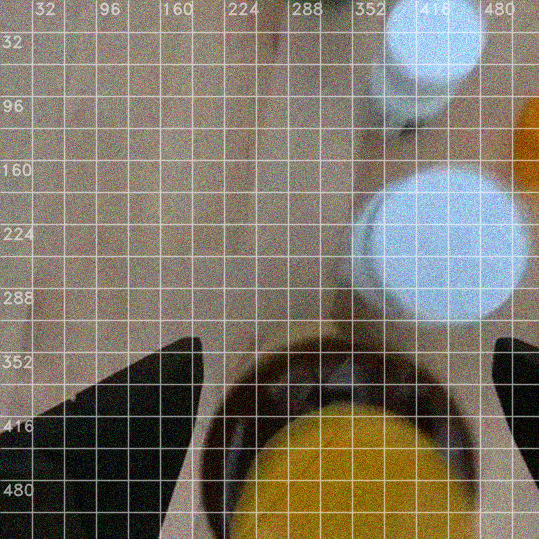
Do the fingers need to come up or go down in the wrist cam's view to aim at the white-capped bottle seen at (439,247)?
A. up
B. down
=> A. up
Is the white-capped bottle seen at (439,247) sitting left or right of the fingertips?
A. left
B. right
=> B. right
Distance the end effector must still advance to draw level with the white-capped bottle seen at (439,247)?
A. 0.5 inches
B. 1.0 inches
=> B. 1.0 inches
